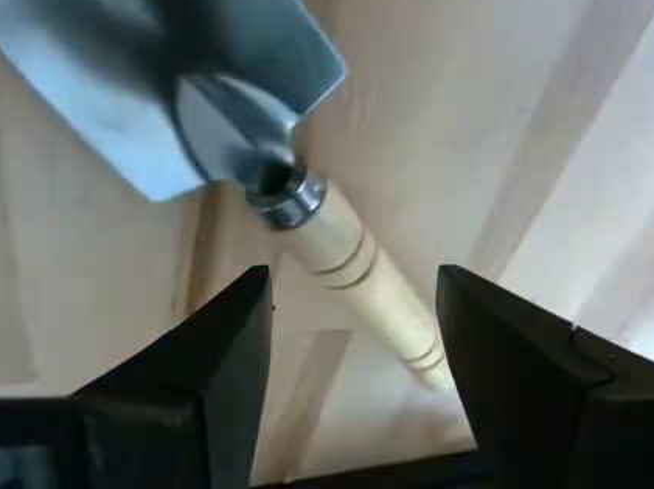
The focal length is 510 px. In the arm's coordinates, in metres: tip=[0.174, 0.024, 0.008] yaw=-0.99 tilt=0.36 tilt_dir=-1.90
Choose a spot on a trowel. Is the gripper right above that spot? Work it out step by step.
Trowel: at (367, 295)
Spot straight below the gripper: (350, 252)
Offset right in the picture ≈ 0.006 m
Offset up in the picture ≈ -0.017 m
Picture right, in the arm's axes = (cos(yaw), sin(yaw)) = (cos(-0.99), sin(-0.99)) = (0.549, -0.836)
Picture up, in the arm's axes = (-sin(yaw), cos(yaw)) = (0.836, 0.549)
Move = offset right · picture right + offset up · picture up = 0.006 · (0.549, -0.836) + (-0.017) · (0.836, 0.549) = (-0.011, -0.014) m
Target = tip + move = (0.174, 0.024) + (-0.011, -0.014) = (0.163, 0.010) m
Length of the move = √((-0.011)² + (-0.014)²) = 0.018 m
Lined up (within 0.02 m)? 0.018 < 0.02, so yes
